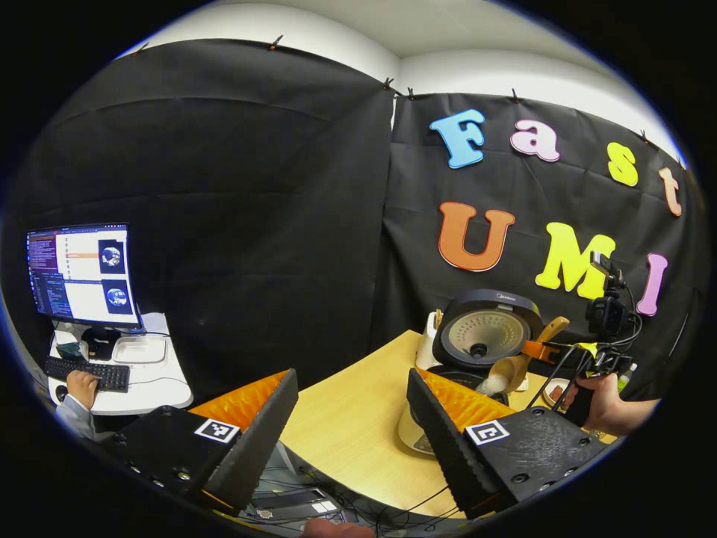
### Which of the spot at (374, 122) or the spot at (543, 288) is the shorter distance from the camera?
The spot at (543, 288).

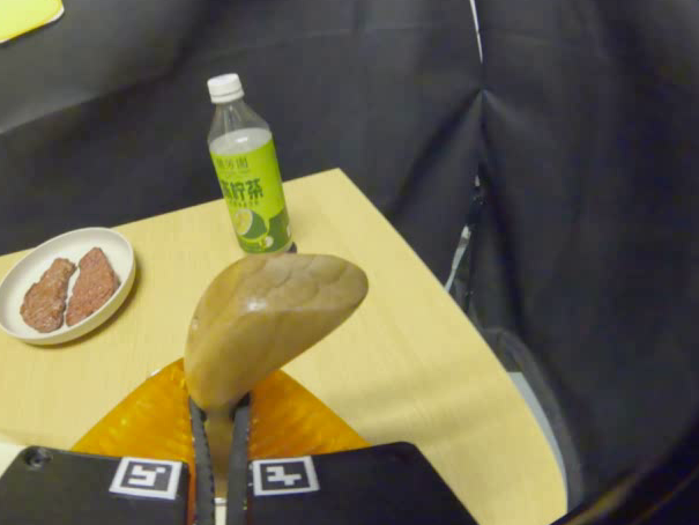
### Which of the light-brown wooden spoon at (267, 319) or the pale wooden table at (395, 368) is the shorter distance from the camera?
The light-brown wooden spoon.

